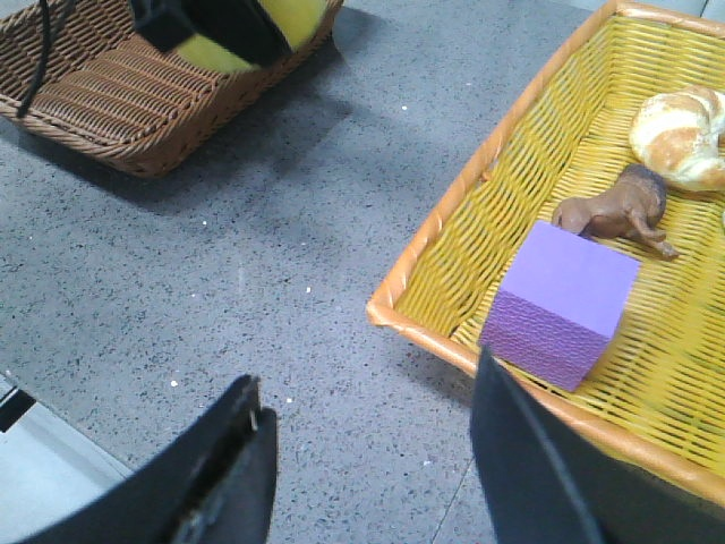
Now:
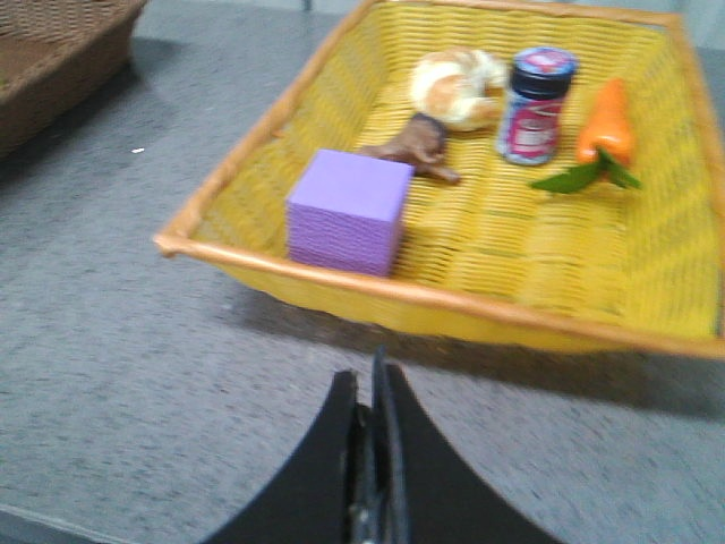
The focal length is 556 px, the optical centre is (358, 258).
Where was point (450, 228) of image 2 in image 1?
[657, 319]
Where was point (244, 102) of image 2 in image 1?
[440, 104]
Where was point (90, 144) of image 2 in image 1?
[289, 133]
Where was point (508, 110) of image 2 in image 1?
out of view
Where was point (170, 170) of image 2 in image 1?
[362, 178]
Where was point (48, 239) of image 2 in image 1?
[249, 238]
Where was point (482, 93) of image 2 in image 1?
[716, 148]
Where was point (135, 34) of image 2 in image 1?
[336, 0]
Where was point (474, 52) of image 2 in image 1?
[716, 96]
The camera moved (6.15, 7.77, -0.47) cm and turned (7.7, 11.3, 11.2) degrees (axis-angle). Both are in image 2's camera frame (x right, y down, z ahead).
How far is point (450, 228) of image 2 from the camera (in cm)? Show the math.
Match in image 1: (657, 319)
Lens distortion: small
Without the rotation = (657, 319) rotated by (-7.7, -11.3, -11.2) degrees = (544, 342)
Parallax in y = 342 − 228 = 114 px
Pixels from centre = 342 − 258 = 84 px
Depth = (focal length × move down − pixels from centre × move ahead) ÷ parallax = (556 × 7.77 − 84 × (-0.47)) ÷ 114 = (4320.12 − (-39.48)) ÷ 114 = 4359.6 ÷ 114 = 38.2 cm
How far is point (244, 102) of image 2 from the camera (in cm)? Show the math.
Match in image 1: (440, 104)
Lens distortion: small
Without the rotation = (440, 104) rotated by (-7.7, -11.3, -11.2) degrees = (306, 180)
Parallax in y = 180 − 102 = 78 px
Pixels from centre = 180 − 258 = -78 px
Depth = (focal length × move down − pixels from centre × move ahead) ÷ parallax = (556 × 7.77 − (-78) × (-0.47)) ÷ 78 = (4320.12 − 36.66) ÷ 78 = 4283.46 ÷ 78 = 54.9 cm
